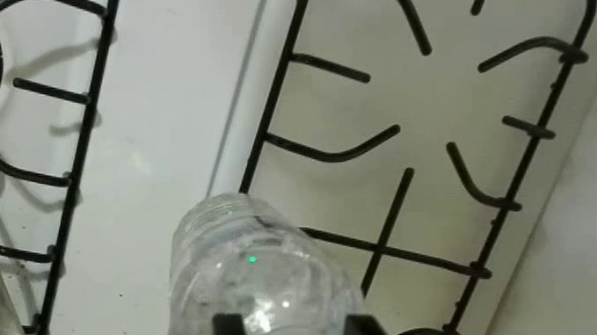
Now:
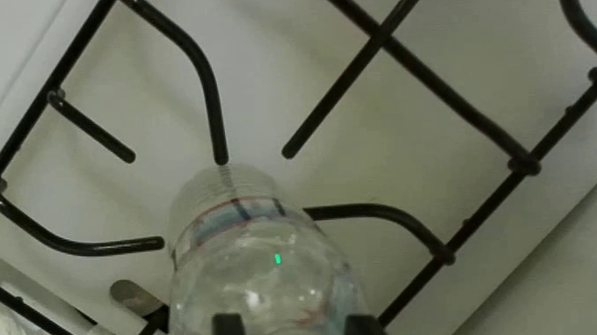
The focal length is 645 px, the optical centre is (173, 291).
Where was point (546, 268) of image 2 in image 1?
[515, 307]
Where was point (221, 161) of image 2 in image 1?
hidden
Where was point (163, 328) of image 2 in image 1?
out of view
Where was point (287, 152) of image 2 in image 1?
hidden
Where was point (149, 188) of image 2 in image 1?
out of view
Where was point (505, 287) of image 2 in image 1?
[494, 322]
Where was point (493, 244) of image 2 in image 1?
[478, 303]
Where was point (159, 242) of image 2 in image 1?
out of view
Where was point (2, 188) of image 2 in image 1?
out of view
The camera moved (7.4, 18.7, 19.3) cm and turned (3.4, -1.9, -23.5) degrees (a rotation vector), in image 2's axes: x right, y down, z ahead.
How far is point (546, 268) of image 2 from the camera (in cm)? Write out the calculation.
Match in image 1: (515, 307)
Lens distortion: small
Corrected for the turn = (515, 307) rotated by (-3.4, 1.9, 23.5) degrees = (502, 488)
Shift in y = 488 - 268 = 220 px
Pixels from centre = 488 - 291 = 197 px
Depth = (focal length · move down - pixels from centre · move ahead) / shift = (645 · 18.7 - 197 · 19.3) / 220 = (12061.5 - 3802.1) / 220 = 8259.4 / 220 = 37.5 cm
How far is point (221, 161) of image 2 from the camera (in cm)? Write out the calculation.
Match in image 1: hidden, so can't triangulate
Depth by eye ≈ 35.2 cm
